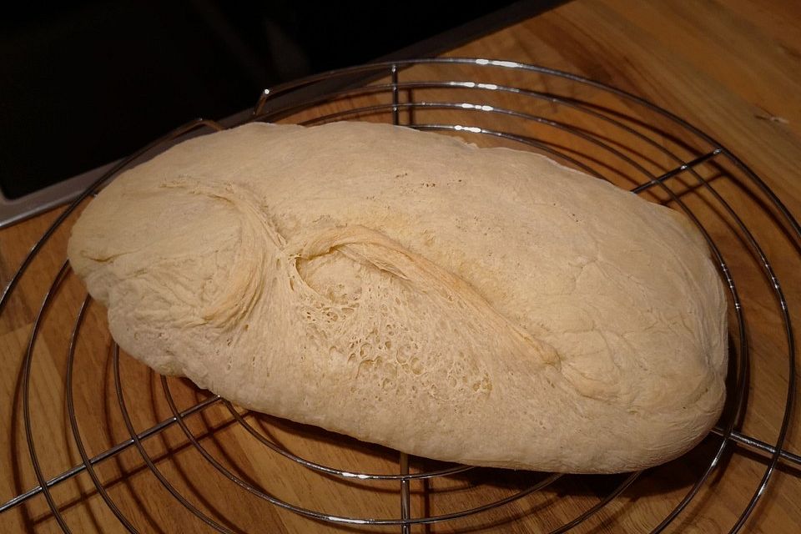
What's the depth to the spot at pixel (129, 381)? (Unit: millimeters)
Approximately 460 millimeters.
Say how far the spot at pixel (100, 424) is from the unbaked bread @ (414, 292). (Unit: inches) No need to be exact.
Approximately 7 inches.
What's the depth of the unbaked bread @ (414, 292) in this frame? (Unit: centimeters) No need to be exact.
Approximately 39 centimeters.
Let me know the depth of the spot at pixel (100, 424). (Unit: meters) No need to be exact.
Approximately 0.45 meters.
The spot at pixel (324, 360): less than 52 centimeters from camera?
Yes.
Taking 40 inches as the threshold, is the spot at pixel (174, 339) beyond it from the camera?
No.
